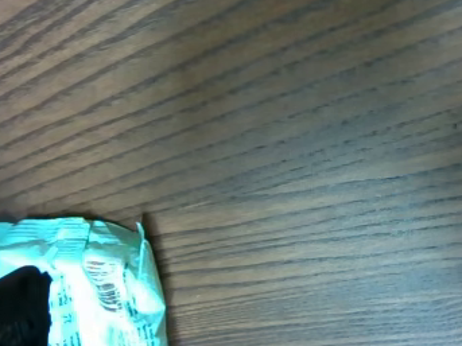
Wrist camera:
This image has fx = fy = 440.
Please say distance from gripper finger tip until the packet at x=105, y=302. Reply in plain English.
About 4.8 inches from the packet at x=105, y=302.
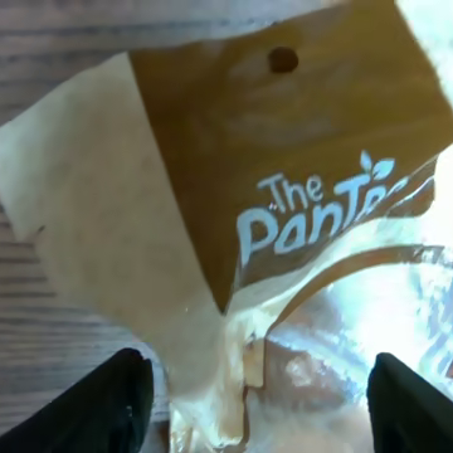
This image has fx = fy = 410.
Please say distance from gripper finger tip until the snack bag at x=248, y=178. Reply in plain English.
About 1.8 inches from the snack bag.
